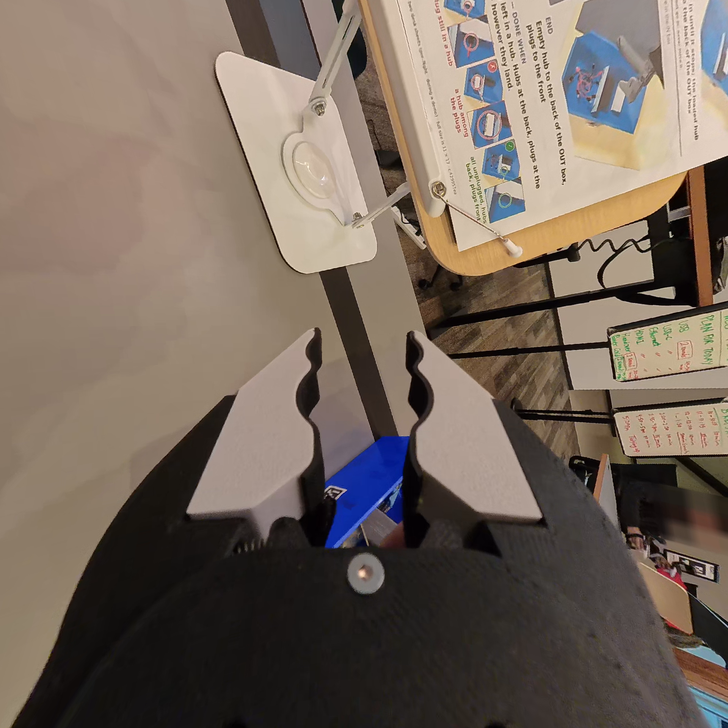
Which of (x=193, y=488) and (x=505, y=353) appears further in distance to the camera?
(x=505, y=353)

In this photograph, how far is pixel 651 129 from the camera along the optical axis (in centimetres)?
24.8

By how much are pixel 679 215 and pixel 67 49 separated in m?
1.57

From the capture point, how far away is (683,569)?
2.55 metres

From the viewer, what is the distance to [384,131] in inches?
70.06

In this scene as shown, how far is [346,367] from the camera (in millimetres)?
394

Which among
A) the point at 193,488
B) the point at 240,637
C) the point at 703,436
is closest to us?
the point at 240,637

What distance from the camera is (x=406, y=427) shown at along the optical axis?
0.47m

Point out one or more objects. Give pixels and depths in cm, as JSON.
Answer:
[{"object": "blue box", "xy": [366, 484], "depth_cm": 31.3}, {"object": "instruction sheet", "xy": [551, 98], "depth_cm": 23.9}, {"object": "grey table", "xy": [118, 236], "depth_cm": 23.9}]

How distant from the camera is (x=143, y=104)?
257 mm

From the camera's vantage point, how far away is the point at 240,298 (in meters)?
0.30

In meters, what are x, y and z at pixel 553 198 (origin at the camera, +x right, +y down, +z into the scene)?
(0.159, -0.140, 0.257)

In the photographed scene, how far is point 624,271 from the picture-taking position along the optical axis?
328.7 cm

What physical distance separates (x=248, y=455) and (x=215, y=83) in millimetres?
393

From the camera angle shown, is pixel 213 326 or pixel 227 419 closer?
pixel 227 419

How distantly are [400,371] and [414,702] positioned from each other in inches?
17.17

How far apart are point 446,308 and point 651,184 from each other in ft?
6.31

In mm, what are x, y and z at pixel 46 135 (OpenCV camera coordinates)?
(-223, -160, 214)
